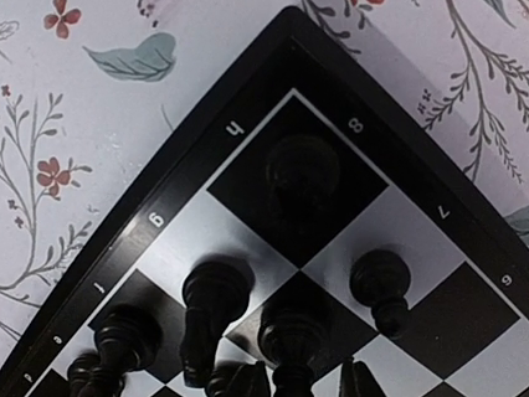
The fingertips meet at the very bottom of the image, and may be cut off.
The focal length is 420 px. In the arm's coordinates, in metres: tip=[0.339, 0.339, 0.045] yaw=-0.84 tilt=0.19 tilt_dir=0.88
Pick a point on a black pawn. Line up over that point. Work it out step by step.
Black pawn: pixel (381, 274)
Spot straight below the gripper: (301, 380)
Offset right in the image ≈ 0.019 m
Offset up in the image ≈ 0.022 m
Image right, in the arm's axes = (cos(yaw), sin(yaw)) = (cos(-0.84), sin(-0.84)) = (0.667, -0.745)
Image up, in the arm's axes = (-sin(yaw), cos(yaw)) = (0.745, 0.667)
Move = offset right × image right + offset up × image up = 0.019 × (0.667, -0.745) + 0.022 × (0.745, 0.667) = (0.029, 0.001) m
Goal = tip + move = (0.339, 0.339) + (0.029, 0.001) = (0.368, 0.340) m
Distance to move = √(0.029² + 0.001²) = 0.029 m
Lined up already (within 0.02 m)? 0.029 ≥ 0.02, so no
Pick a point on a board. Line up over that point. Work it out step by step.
Board: pixel (497, 376)
Spot straight below the gripper: (301, 380)
Offset right in the image ≈ 0.064 m
Offset up in the image ≈ -0.025 m
Image right, in the arm's axes = (cos(yaw), sin(yaw)) = (cos(-0.84), sin(-0.84)) = (0.667, -0.745)
Image up, in the arm's axes = (-sin(yaw), cos(yaw)) = (0.745, 0.667)
Move = offset right × image right + offset up × image up = 0.064 × (0.667, -0.745) + (-0.025) × (0.745, 0.667) = (0.024, -0.064) m
Goal = tip + move = (0.339, 0.339) + (0.024, -0.064) = (0.363, 0.275) m
Distance to move = √(0.024² + (-0.064)²) = 0.068 m
Lined up already (within 0.02 m)? 0.068 ≥ 0.02, so no
